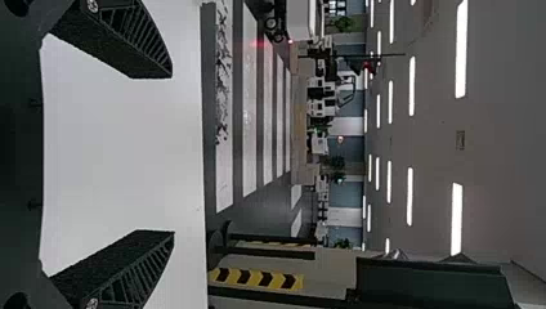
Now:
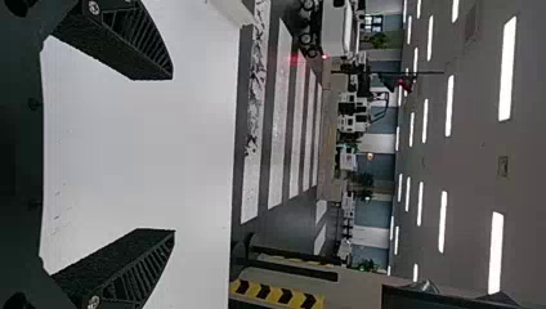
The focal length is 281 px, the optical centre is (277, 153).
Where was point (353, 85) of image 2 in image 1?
[320, 70]
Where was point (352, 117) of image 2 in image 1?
[321, 102]
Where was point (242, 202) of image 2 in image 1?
[216, 192]
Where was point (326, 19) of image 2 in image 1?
[290, 3]
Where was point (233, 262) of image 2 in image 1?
[211, 251]
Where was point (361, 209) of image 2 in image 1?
[334, 191]
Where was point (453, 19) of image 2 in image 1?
[412, 2]
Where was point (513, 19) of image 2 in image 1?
[465, 1]
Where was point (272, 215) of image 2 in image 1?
[248, 202]
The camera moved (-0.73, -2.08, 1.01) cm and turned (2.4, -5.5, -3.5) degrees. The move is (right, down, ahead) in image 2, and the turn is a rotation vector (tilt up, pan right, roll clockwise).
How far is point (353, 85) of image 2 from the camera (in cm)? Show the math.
Same point in image 1: (320, 70)
Lens distortion: small
Without the rotation = (320, 70) rotated by (-2.4, 5.5, 3.5) degrees = (352, 85)
Shift in x = 352 − 353 = -1 px, too small to triangulate
Estimated depth ≈ 882.1 cm
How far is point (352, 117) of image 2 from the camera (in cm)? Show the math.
Same point in image 1: (321, 102)
Lens distortion: small
Without the rotation = (321, 102) rotated by (-2.4, 5.5, 3.5) degrees = (351, 117)
Shift in x = 351 − 352 = -1 px, too small to triangulate
Estimated depth ≈ 893.4 cm
